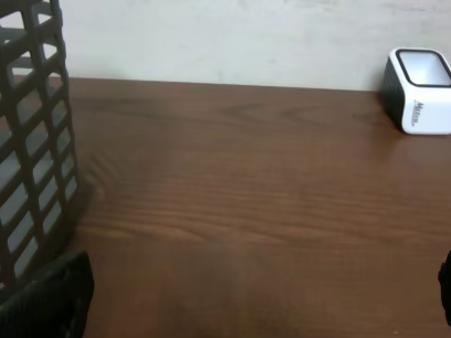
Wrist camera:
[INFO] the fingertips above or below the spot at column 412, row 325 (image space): above
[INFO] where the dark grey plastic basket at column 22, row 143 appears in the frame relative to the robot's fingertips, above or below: above
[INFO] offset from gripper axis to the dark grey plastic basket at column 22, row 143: left: 0.146 m; down: 0.021 m
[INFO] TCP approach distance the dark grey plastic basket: 0.122 m
